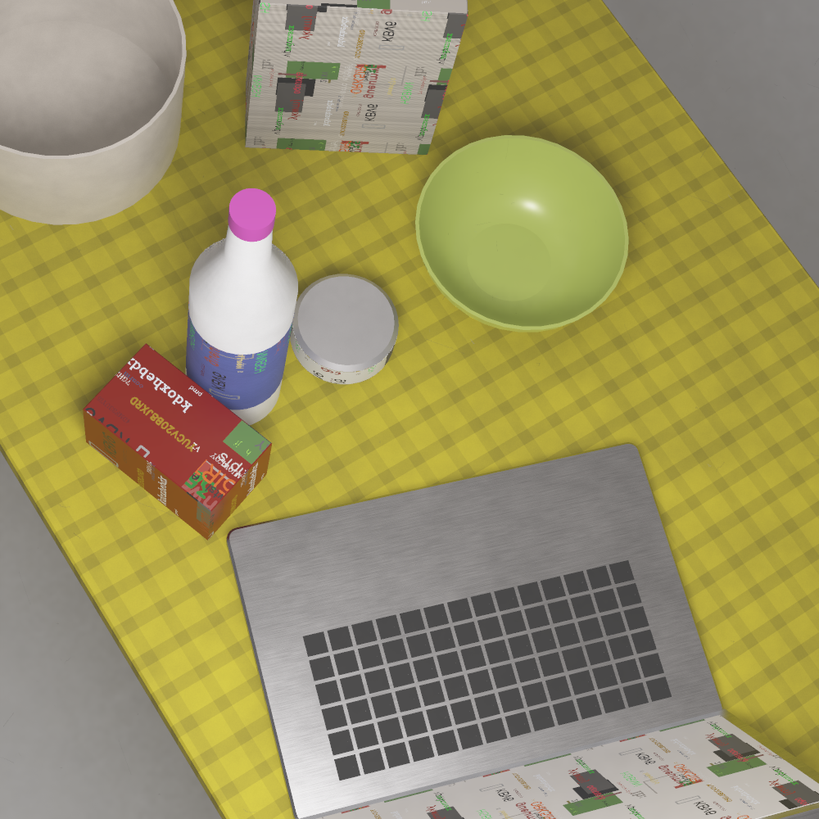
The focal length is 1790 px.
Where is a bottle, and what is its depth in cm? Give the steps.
Pixel: (242, 311)
Edges: (189, 295), (293, 313)
Size in the image = √((293 − 189)² + (313 − 295)²) = 106 px
Real size ≈ 7.3 cm
Depth = focal length × real size / size in the image = 1790 × 7.3 / 106 = 123.3 cm
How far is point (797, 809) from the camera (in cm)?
116.8
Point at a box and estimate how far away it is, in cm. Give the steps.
Pixel: (350, 73)
Edges: (246, 77), (449, 77)
Size in the image = 449 − 246 = 203 px
Real size ≈ 15.9 cm
Depth = focal length × real size / size in the image = 1790 × 15.9 / 203 = 140.2 cm
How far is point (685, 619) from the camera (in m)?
1.391
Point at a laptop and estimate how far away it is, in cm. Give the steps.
Pixel: (499, 657)
Edges: (271, 729), (699, 635)
Size in the image = √((699 − 271)² + (729 − 635)²) = 438 px
Real size ≈ 33.9 cm
Depth = focal length × real size / size in the image = 1790 × 33.9 / 438 = 138.5 cm
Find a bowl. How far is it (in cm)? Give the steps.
Pixel: (521, 233)
Edges: (425, 265), (618, 200)
Size in the image = √((618 − 425)² + (265 − 200)²) = 204 px
Real size ≈ 16.9 cm
Depth = focal length × real size / size in the image = 1790 × 16.9 / 204 = 148.3 cm
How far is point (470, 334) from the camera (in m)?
1.467
